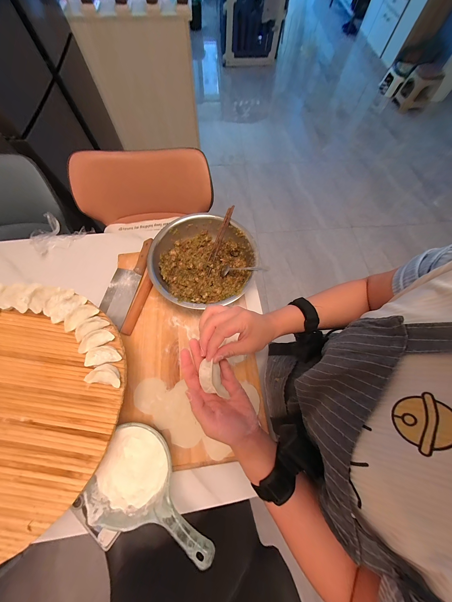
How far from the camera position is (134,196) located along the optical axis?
2.319 feet

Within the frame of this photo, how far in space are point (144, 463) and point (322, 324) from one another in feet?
1.53

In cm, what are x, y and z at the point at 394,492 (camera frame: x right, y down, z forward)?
(13.3, 15.2, 15.8)

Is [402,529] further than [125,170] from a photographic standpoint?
No

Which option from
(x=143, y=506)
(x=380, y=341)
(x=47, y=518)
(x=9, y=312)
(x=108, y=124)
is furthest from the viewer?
(x=108, y=124)

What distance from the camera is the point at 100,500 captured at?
0.38 metres

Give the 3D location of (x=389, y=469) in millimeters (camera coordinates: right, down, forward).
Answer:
(134, 138, 163)

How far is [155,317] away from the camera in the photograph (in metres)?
0.56

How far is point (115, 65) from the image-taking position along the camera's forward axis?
3.205 ft

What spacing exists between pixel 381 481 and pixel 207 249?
0.57 metres

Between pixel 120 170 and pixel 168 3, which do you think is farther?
pixel 168 3

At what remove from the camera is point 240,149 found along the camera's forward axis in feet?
6.22

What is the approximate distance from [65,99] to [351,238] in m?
1.90

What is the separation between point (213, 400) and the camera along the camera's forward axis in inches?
11.01

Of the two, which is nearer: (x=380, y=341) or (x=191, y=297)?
(x=380, y=341)

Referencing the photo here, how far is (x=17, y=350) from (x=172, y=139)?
1.65 m

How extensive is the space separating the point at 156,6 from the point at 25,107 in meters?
0.74

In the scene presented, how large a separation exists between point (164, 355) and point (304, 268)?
1.28 m

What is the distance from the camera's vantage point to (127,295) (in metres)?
0.57

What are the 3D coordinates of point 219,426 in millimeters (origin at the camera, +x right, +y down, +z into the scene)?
(-8, 160, 254)

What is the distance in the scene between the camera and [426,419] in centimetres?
16.3

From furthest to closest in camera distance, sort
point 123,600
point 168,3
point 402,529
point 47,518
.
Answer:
point 168,3 → point 123,600 → point 47,518 → point 402,529

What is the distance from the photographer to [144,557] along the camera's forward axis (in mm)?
515
